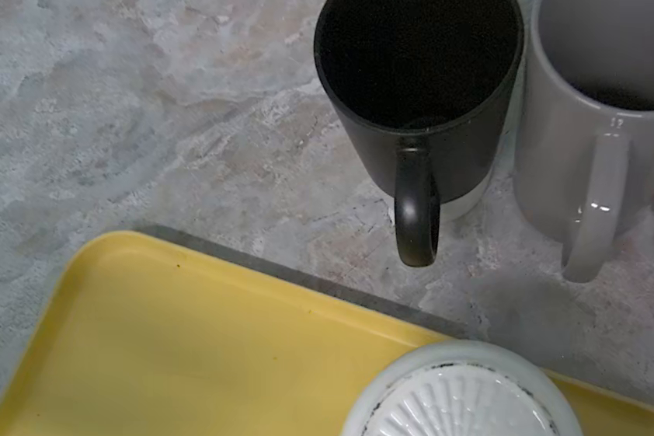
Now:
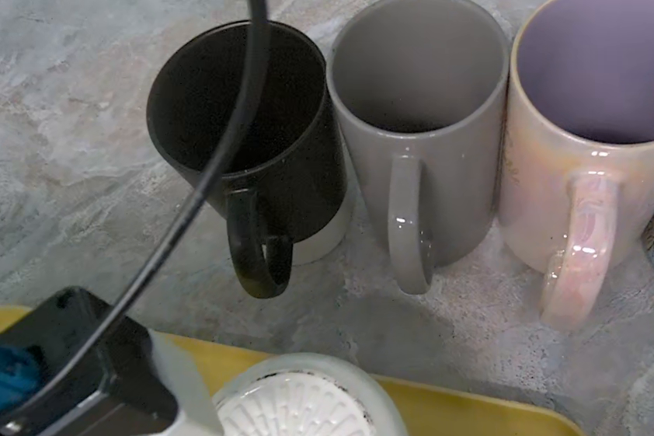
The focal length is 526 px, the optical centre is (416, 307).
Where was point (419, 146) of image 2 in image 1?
[634, 125]
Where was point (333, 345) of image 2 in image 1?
[463, 317]
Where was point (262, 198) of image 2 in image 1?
[429, 158]
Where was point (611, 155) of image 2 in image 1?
out of view
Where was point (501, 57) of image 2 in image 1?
out of view
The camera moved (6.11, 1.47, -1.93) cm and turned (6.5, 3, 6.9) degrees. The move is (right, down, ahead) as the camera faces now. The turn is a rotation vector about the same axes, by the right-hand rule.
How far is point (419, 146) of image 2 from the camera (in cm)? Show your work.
In image 1: (634, 125)
Lens distortion: small, but non-square pixels can throw off triangulation
Estimated depth ≈ 22.0 cm
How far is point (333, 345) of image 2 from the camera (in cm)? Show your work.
In image 1: (463, 317)
Lens distortion: small
Corrected for the turn = (463, 317) rotated by (-6.5, -3, -6.9) degrees = (440, 373)
Disparity in x = 440 − 333 = 107 px
Pixels from centre = 440 − 416 = 24 px
Depth = (focal length × move right − pixels from centre × move ahead) ÷ disparity = (526 × 6.11 − 24 × (-1.93)) ÷ 107 = (3213.86 − (-46.32)) ÷ 107 = 3260.18 ÷ 107 = 30.5 cm
